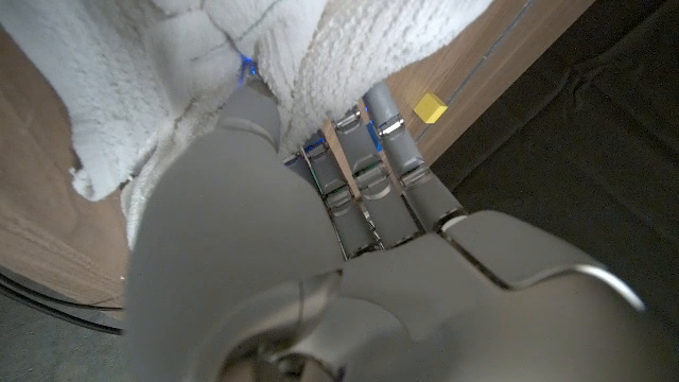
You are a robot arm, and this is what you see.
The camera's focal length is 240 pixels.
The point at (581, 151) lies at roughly 444 millimeters from the camera.
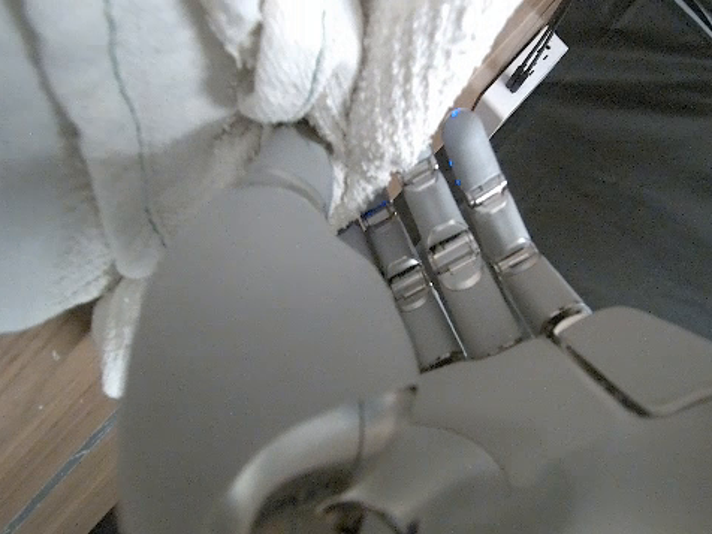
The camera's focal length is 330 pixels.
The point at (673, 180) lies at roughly 461 millimeters from the camera.
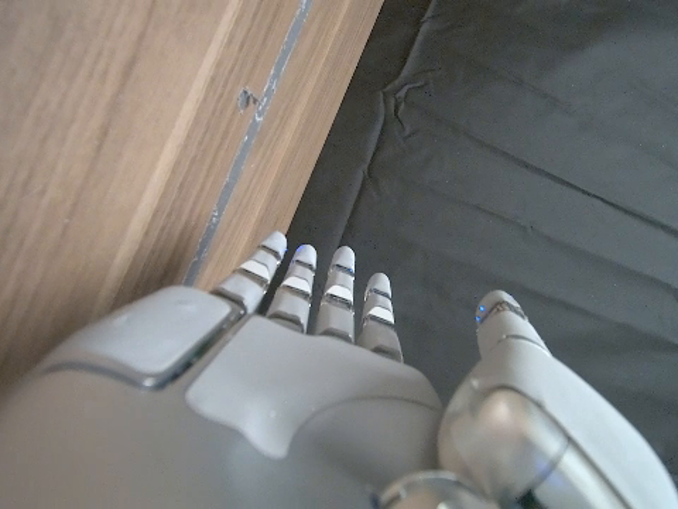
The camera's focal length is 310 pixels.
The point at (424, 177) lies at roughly 495 millimeters from the camera.
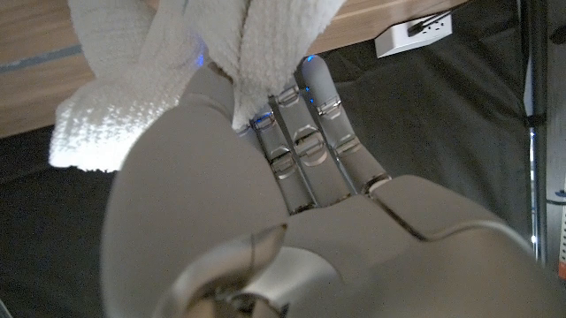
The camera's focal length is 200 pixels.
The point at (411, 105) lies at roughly 550 millimeters from the camera.
